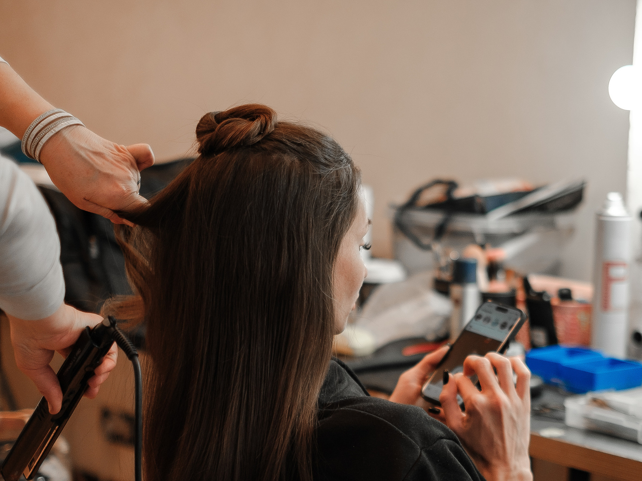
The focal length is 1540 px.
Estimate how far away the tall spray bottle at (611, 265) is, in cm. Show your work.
Opposite edges: (614, 192), (609, 355)
Actual span ≈ 25.2 cm
Span in the image = sqrt((614 - 609)^2 + (355 - 192)^2) = 163 px
Depth = focal length * actual span / span in the image = 1540 * 25.2 / 163 = 238.1 cm
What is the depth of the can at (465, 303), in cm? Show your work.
Opposite edges: (457, 258), (457, 336)
Actual span ≈ 12.1 cm
Span in the image = 336 - 258 = 78 px
Depth = focal length * actual span / span in the image = 1540 * 12.1 / 78 = 238.9 cm
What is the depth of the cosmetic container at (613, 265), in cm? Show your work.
Opposite edges: (614, 192), (608, 355)
Actual span ≈ 25.3 cm
Span in the image = sqrt((614 - 608)^2 + (355 - 192)^2) = 163 px
Depth = focal length * actual span / span in the image = 1540 * 25.3 / 163 = 239.0 cm
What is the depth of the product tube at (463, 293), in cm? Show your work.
Opposite edges: (456, 259), (455, 339)
Actual span ≈ 12.4 cm
Span in the image = sqrt((456 - 455)^2 + (339 - 259)^2) = 80 px
Depth = focal length * actual span / span in the image = 1540 * 12.4 / 80 = 238.7 cm
